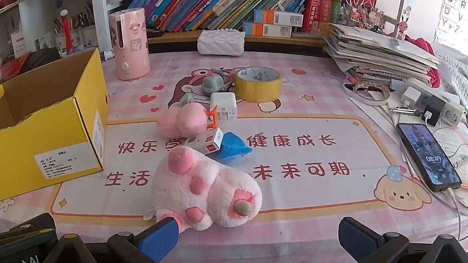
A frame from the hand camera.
If pixels are streamed from the bottom row upward, does the grey toy at (213, 84) arrive before the phone? Format: JSON
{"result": "no"}
Reading the image line by line, starting at the top like a page of text, which of the phone or the power strip comes earlier? Format: JSON
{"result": "the power strip"}
Suppose a depth sensor read the pink plush toy at (206, 192) as exactly as far away as the power strip, and the reading for the power strip was accurate. Was the reading for the pink plush toy at (206, 192) too high or too low? Format: JSON
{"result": "too high"}
In the camera image, which way does the gripper travel when it goes straight from the power strip over to the grey toy at (213, 84): left or right? Format: JSON
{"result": "left"}
Which way should the camera pan to bring the phone to the centre of the view, left or right? Format: JSON
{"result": "right"}
